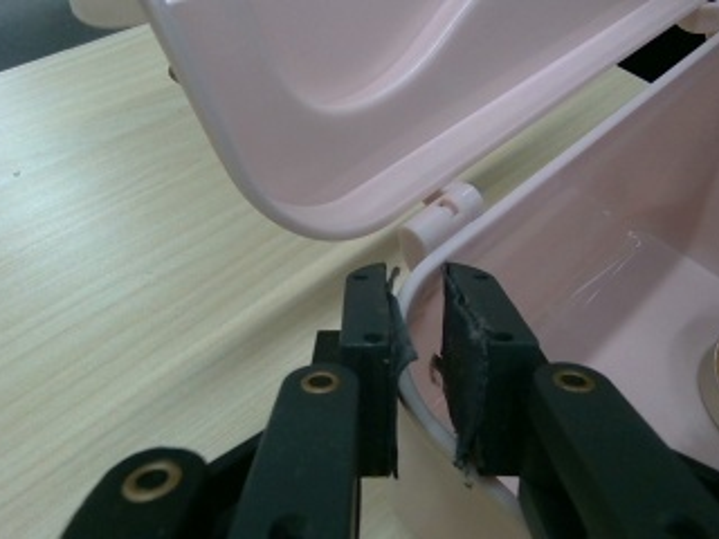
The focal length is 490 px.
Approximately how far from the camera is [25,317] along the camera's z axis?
241 mm

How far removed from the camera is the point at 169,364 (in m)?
0.227

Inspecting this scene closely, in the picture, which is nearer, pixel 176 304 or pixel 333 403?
pixel 333 403

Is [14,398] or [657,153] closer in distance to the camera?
[657,153]

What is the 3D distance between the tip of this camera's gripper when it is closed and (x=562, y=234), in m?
0.090

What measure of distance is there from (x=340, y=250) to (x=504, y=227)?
14.9 cm

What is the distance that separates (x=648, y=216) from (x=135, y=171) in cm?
29.0

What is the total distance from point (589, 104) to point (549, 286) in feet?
0.656

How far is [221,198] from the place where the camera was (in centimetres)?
28.6

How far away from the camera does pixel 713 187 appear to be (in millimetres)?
224

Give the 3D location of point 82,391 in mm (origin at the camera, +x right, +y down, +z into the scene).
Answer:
(-123, 54, 219)

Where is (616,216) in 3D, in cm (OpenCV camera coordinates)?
(11.3, -2.3, 21.0)

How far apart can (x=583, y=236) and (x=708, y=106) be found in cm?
7.6

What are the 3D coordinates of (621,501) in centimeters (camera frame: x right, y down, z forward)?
(2.6, 2.3, 4.6)

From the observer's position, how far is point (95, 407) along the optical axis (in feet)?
0.705

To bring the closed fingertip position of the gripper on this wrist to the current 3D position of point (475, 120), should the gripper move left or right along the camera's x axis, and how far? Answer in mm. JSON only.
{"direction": "right", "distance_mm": 18}

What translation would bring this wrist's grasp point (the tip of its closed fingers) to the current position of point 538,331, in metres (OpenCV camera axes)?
(0.069, 0.021, 0.111)

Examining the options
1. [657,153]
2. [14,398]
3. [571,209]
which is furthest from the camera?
[14,398]

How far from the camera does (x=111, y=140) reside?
316 millimetres

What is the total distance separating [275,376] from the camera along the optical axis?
223 millimetres

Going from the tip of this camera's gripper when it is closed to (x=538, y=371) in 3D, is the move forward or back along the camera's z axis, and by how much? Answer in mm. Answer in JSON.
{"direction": "back", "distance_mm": 44}

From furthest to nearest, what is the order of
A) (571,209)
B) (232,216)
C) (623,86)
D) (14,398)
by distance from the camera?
(623,86) → (232,216) → (14,398) → (571,209)

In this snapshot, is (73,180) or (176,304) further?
(73,180)

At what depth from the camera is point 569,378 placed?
6.8cm

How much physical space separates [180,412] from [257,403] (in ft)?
0.108

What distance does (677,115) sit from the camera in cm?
17.9

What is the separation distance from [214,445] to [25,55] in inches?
59.37
